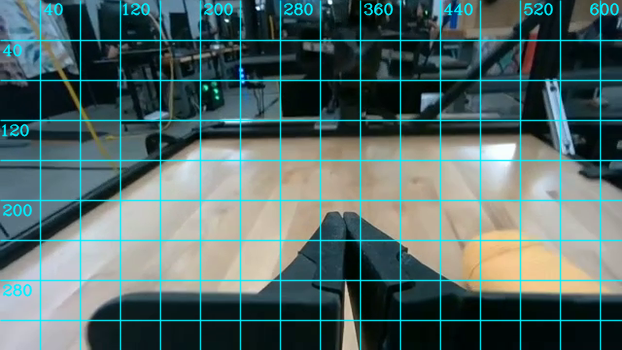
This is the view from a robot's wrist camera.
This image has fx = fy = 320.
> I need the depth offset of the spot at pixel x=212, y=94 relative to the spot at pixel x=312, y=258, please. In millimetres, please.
4640 millimeters
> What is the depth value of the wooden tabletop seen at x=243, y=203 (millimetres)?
455 millimeters
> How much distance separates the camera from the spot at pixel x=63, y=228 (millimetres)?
426 millimeters
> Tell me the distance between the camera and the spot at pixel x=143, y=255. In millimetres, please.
365 millimeters
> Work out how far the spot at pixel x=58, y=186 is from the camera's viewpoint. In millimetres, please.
2611 millimeters
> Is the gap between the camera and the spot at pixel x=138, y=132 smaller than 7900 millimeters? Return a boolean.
true
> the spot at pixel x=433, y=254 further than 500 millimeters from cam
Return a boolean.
false
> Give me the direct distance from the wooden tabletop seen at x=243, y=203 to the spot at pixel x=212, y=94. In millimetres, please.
4673 millimeters
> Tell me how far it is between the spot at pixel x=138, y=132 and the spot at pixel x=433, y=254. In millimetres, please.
4353 millimeters
